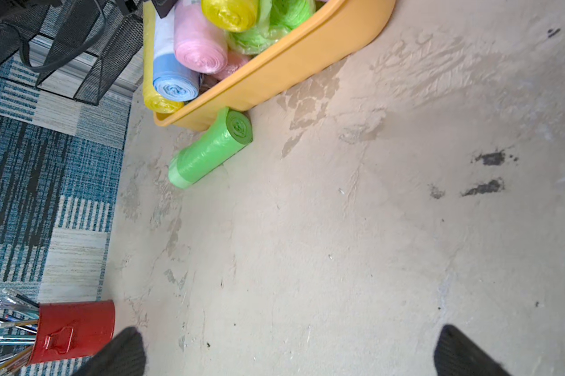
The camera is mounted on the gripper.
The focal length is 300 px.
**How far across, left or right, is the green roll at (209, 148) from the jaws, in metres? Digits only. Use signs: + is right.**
-0.099

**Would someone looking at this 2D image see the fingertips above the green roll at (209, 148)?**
no

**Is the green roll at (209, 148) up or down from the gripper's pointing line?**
down

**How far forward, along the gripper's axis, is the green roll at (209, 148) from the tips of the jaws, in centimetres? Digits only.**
28.7

